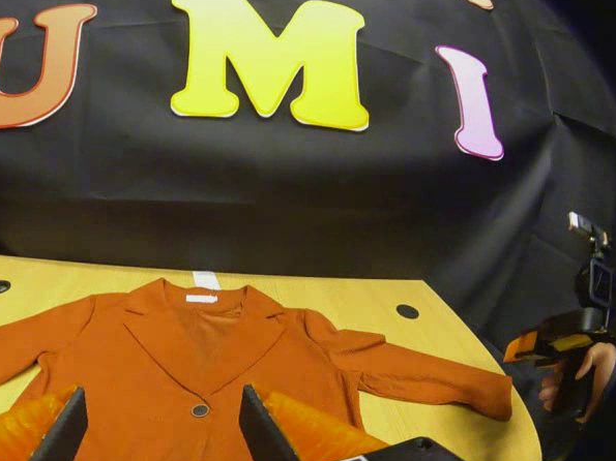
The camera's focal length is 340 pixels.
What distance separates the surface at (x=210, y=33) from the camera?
The surface at (x=210, y=33) sits about 47 centimeters away.
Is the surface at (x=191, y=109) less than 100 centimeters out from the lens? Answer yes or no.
yes
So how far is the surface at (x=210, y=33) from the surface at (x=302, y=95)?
Somewhere around 20 centimeters.
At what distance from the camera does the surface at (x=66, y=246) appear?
Estimated at 54 centimeters.
